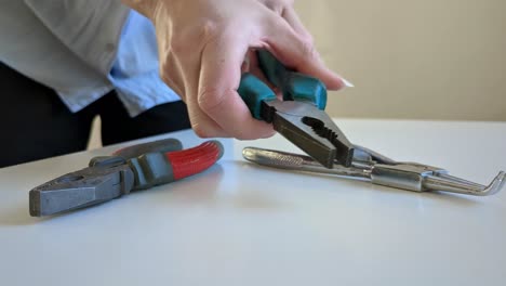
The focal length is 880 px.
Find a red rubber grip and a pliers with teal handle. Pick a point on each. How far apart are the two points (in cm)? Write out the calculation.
Red rubber grip: at (195, 158), depth ~ 60.6 cm
Pliers with teal handle: at (296, 111), depth ~ 54.6 cm
Difference in the image plane ~ 7.3 cm
Depth difference = 60.6 - 54.6 = 6.0 cm
Total distance = sqrt(difference in the image plane**2 + depth difference**2) = sqrt(7.3**2 + 6.0**2) = 9.4 cm
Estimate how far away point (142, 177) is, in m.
0.566
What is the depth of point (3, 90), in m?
0.743
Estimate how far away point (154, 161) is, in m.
0.573
